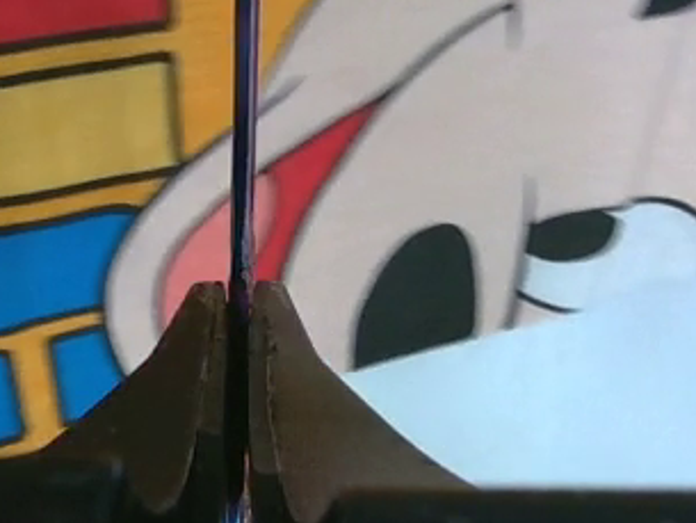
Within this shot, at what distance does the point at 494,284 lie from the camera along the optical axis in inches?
10.16

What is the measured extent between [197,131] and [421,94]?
0.06 m

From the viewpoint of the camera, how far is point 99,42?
16.4cm

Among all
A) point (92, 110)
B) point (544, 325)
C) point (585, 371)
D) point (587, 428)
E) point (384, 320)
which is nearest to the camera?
point (92, 110)

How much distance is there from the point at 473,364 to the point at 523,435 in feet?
0.16

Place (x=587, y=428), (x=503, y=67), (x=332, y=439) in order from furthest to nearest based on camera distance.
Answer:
(x=587, y=428)
(x=503, y=67)
(x=332, y=439)

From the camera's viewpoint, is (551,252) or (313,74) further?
(551,252)

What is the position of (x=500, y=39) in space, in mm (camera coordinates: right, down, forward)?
(35, -52, 211)

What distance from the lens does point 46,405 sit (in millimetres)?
204

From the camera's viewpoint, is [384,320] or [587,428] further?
[587,428]

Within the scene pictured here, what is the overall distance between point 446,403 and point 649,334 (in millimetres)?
80

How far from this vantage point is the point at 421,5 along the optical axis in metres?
0.20

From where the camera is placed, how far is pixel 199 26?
0.17 m

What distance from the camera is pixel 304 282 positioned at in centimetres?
22.3

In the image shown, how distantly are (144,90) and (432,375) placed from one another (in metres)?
0.13

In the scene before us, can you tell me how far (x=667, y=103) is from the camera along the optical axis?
251mm

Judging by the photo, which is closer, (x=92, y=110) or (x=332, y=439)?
(x=332, y=439)

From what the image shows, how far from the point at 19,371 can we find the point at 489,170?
12.5cm

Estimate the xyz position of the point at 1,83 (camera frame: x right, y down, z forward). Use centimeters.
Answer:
(-6.5, -3.3, 15.8)

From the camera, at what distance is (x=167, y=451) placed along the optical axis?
0.261ft

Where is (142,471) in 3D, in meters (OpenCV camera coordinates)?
(-0.017, 0.017, 0.074)

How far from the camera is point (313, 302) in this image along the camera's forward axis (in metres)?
0.23
